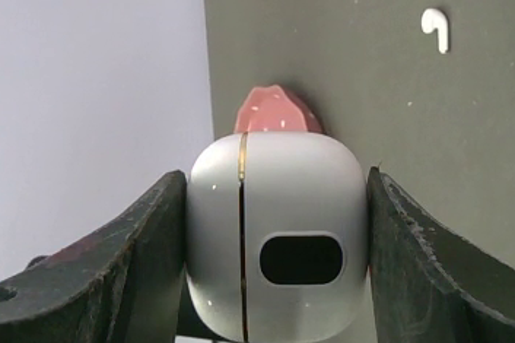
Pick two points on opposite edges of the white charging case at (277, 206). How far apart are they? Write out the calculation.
True size ≈ 5.1 cm
Edges: (277, 133), (277, 342)
Apparent size = 342 - 133 = 209 px
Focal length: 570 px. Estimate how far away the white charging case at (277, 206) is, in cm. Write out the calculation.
Distance from the camera = focal length * true size / apparent size = 570 * 5.1 / 209 = 13.9 cm
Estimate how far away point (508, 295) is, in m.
0.074
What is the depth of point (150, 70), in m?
0.795
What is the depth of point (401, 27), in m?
0.433
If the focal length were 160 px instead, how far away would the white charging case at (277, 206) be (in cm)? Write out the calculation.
Distance from the camera = focal length * true size / apparent size = 160 * 5.1 / 209 = 3.9 cm
